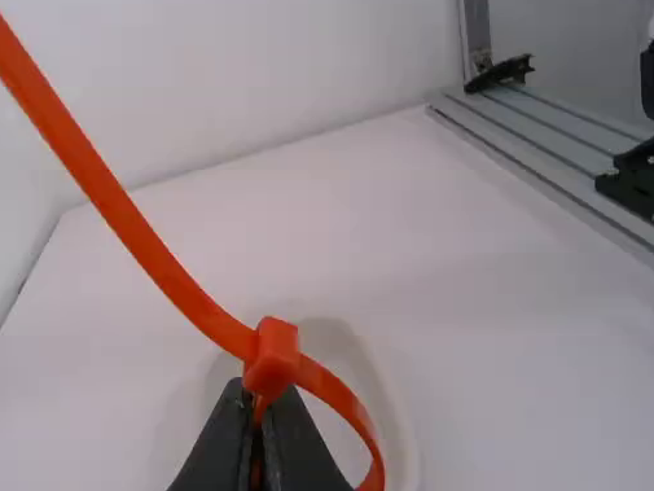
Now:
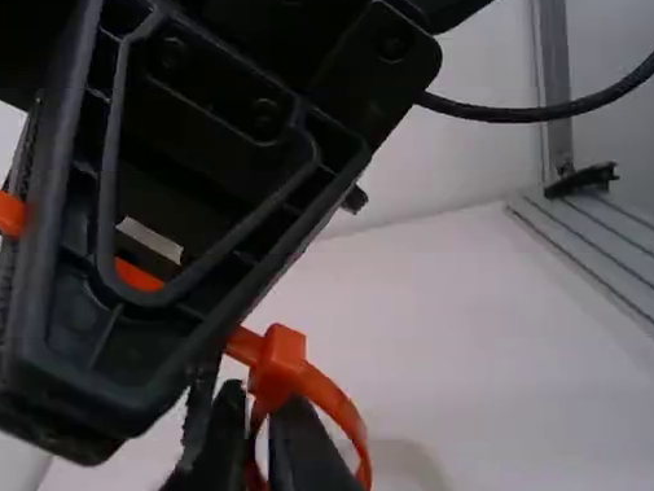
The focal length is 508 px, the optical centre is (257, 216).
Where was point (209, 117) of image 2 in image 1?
moved
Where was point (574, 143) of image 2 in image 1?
[491, 38]
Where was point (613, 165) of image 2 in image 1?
[528, 57]
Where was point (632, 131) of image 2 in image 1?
[546, 25]
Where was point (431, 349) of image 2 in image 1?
[357, 240]
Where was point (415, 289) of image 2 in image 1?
[340, 190]
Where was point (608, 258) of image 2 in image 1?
[523, 141]
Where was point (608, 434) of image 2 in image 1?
[521, 294]
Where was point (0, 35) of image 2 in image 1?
out of view
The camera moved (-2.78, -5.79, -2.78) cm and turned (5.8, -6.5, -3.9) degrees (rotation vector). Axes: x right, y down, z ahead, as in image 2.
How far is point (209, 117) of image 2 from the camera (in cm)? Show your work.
Same point in image 1: it moved, so can't triangulate
Estimated depth ≈ 9.8 cm
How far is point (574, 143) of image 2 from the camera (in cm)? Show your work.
Same point in image 1: (491, 38)
Lens distortion: small
With the camera's turn undone = (491, 38) rotated by (-5.8, 6.5, 3.9) degrees = (567, 103)
Parallax in y = 103 - 143 = -40 px
Pixels from centre = 103 - 216 = -113 px
Depth = (focal length × move down - pixels from centre × move ahead) / parallax = (508 × (-5.79) - (-113) × (-2.78)) / (-40) = (-2941.32 - 314.14) / (-40) = -3255.46 / (-40) = 81.4 cm
